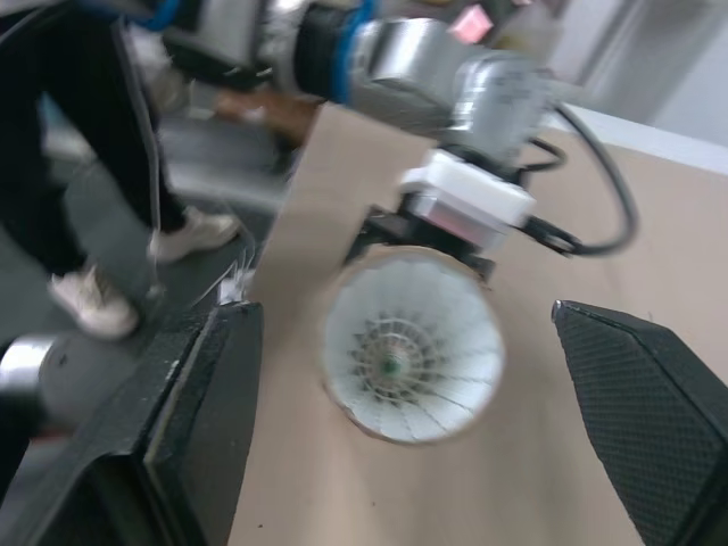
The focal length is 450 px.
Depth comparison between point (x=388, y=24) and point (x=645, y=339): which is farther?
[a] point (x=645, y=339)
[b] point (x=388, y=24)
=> b
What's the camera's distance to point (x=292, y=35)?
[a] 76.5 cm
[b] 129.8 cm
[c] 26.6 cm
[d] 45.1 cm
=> c
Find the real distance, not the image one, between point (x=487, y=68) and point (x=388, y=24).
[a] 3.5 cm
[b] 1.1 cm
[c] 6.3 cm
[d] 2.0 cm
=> c
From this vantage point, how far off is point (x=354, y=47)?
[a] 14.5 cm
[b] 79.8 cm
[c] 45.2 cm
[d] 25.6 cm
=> d
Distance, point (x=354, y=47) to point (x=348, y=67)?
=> 1.2 cm
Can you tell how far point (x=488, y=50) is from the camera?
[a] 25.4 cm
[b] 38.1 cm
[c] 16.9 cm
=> a
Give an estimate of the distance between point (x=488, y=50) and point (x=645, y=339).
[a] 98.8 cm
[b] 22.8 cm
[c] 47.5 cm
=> b
